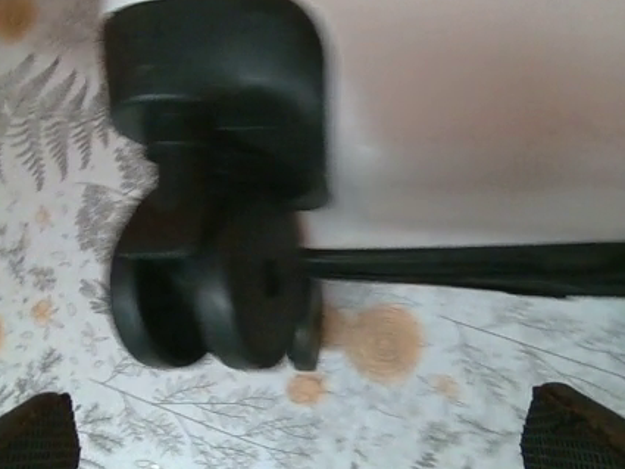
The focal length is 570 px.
(1) Tell me the distance from the viewpoint to the surface at [9, 194].
Solution: 15.7 inches
(2) Can you estimate how far the shell near [522, 30] is from the black double wheel near [211, 290]?
Solution: 4.1 inches
(3) Give me the range from the camera to the shell near [522, 30].
Solution: 5.7 inches
